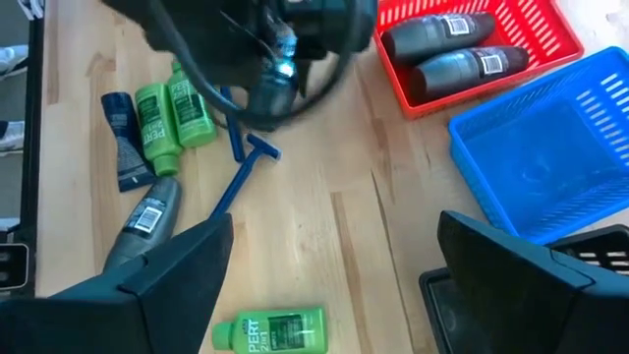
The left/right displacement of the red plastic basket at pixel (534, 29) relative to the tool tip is 19.9 centimeters right.
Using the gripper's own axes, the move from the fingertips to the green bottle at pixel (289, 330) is 3.1 centimeters left, 15.8 centimeters down and 10.8 centimeters forward.
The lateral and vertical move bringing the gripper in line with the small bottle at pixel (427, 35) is 9.4 centimeters right and 7.3 centimeters up.
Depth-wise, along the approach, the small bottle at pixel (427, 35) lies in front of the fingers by 22.6 centimeters.
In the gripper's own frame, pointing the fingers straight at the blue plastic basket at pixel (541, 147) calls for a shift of 20.3 centimeters right and 2.3 centimeters down.
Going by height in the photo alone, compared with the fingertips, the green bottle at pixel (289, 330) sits lower.
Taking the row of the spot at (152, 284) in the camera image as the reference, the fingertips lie above it.
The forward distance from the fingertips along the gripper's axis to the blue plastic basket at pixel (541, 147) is 19.3 centimeters.
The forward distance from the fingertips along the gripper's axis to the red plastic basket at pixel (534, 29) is 23.7 centimeters.
